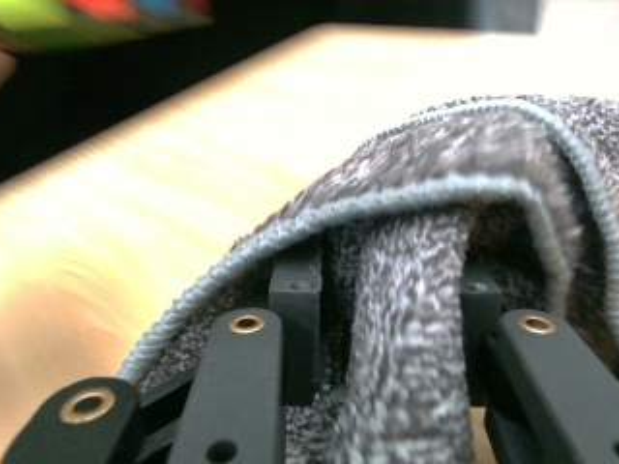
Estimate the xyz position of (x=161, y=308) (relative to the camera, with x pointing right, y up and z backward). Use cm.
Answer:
(-7.9, -4.1, -23.1)

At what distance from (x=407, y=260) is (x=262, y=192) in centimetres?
22.7

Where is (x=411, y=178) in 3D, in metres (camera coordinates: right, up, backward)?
(0.019, 0.010, -0.078)

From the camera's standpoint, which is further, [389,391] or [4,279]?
[4,279]

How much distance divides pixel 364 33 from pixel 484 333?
1.645 feet

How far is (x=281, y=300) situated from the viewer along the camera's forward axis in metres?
0.08

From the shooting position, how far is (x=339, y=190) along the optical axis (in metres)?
0.08

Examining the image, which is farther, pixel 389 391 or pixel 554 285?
pixel 554 285

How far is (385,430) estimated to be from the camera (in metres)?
0.06

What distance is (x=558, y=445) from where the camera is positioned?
0.161 ft

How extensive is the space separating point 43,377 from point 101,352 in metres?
0.03

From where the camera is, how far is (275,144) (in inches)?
13.50

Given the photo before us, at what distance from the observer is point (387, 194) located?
7.8 cm

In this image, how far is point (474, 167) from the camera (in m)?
0.08

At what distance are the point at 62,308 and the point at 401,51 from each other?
38.4cm

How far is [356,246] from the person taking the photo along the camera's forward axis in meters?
0.09

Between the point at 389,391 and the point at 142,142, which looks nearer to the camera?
the point at 389,391
